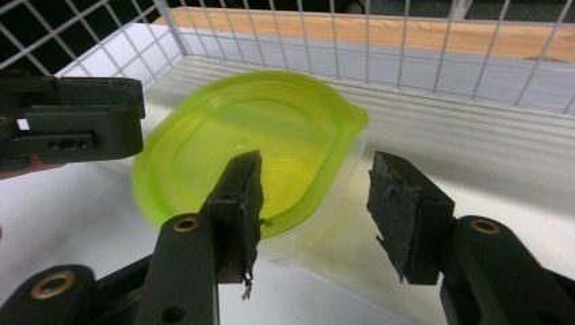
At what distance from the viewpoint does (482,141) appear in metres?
0.184

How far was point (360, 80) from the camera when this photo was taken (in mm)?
245

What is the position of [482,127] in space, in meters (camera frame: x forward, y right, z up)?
(0.191, 0.127, 0.022)

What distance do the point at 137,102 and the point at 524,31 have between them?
0.336 meters

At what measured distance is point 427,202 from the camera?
0.071 metres

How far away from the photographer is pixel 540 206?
6.00 inches

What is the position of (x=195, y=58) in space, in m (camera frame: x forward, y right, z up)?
(0.324, -0.100, 0.114)

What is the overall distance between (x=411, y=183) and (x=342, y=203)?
99mm

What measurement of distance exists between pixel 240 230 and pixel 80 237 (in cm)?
21.0

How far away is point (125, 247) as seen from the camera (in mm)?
207

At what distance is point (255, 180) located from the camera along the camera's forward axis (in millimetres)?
90

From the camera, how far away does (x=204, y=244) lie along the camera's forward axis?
0.063 metres

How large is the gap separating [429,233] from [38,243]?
27.6cm

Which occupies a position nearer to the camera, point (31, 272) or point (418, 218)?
point (418, 218)

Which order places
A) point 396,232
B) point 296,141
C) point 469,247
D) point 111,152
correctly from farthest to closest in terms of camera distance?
point 296,141, point 111,152, point 396,232, point 469,247

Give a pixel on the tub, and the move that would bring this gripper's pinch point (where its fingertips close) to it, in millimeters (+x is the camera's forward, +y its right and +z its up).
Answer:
[258, 136], offset (46, -24, 21)

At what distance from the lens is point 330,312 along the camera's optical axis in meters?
0.155

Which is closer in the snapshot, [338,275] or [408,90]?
[338,275]
